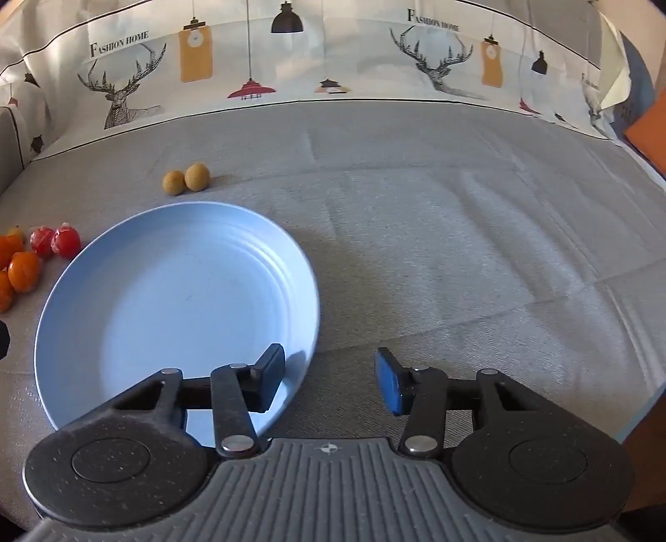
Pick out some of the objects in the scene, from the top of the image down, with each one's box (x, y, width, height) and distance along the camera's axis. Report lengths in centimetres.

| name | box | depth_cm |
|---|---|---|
| light brown ball | [184, 163, 26, 29] | 26.9 |
| light brown ball | [162, 170, 23, 26] | 26.8 |
| light blue plate | [35, 202, 284, 232] | 20.3 |
| red fruit | [51, 223, 31, 36] | 20.4 |

